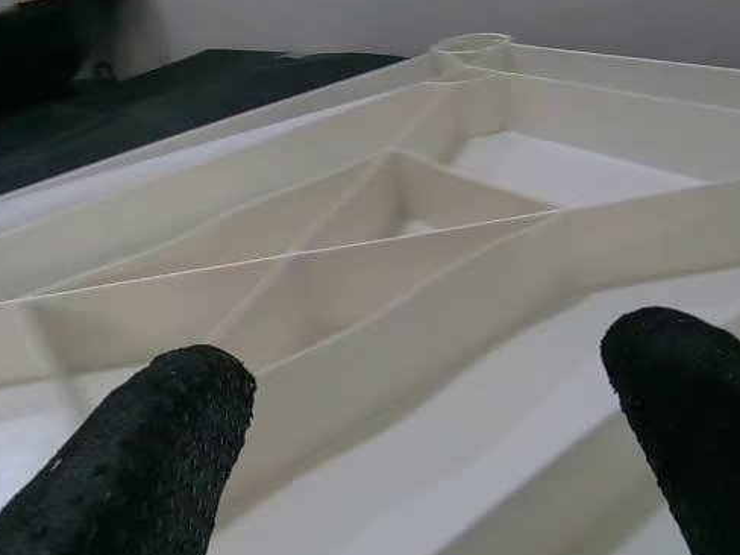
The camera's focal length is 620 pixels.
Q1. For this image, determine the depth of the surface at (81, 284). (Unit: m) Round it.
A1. It's about 0.25 m away.

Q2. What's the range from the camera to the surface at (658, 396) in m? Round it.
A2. Close to 0.08 m.

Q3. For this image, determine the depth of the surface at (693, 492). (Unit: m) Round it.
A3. The camera is 0.08 m from the surface at (693, 492).

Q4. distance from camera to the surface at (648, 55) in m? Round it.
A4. 0.42 m or so.

